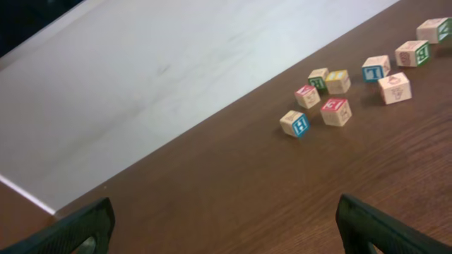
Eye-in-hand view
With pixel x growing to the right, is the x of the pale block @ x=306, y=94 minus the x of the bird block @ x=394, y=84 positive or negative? Negative
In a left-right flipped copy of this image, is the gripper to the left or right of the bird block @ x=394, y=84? Right
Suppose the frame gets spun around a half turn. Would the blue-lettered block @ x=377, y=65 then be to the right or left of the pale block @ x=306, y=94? Left
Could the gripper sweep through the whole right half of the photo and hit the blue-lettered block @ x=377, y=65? Yes
